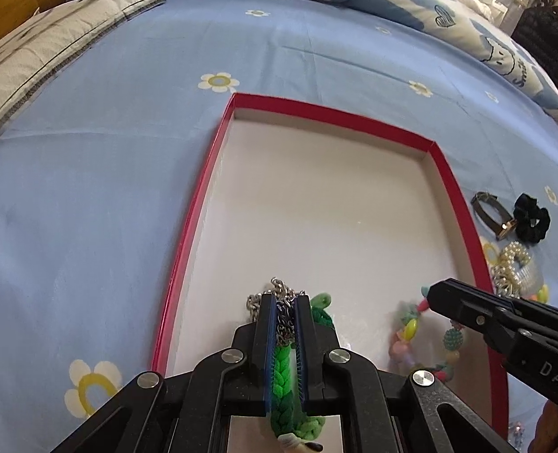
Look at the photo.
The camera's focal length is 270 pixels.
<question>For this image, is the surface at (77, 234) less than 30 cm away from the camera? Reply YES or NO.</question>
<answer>YES</answer>
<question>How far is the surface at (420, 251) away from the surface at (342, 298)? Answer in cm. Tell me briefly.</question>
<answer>approx 8.2 cm</answer>
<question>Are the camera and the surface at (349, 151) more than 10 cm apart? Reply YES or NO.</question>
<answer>YES</answer>
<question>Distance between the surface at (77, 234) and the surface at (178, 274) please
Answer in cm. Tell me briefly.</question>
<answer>Straight line: 9.1 cm.</answer>
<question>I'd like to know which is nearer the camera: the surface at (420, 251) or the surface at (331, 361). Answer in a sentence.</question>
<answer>The surface at (331, 361) is closer.</answer>
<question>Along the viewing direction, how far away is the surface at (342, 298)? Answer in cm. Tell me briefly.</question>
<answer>16.2 cm, roughly.</answer>
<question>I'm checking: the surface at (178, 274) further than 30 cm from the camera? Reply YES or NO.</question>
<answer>NO</answer>
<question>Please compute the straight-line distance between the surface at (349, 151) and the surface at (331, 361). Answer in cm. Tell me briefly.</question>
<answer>Straight line: 20.5 cm.</answer>
